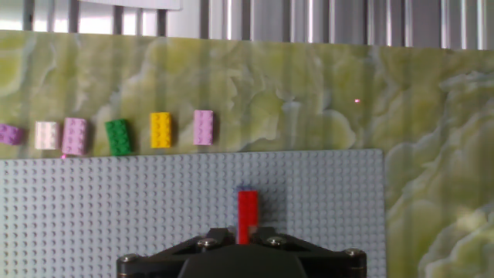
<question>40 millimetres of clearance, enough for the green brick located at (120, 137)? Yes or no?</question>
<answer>yes</answer>
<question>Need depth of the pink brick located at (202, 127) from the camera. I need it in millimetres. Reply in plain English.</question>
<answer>The pink brick located at (202, 127) has a depth from the camera of 317 millimetres.</answer>
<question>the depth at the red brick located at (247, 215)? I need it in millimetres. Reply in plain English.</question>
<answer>The red brick located at (247, 215) has a depth from the camera of 287 millimetres.</answer>
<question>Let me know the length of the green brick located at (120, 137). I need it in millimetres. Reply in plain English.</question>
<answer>The longest visible dimension of the green brick located at (120, 137) is 32 millimetres.</answer>
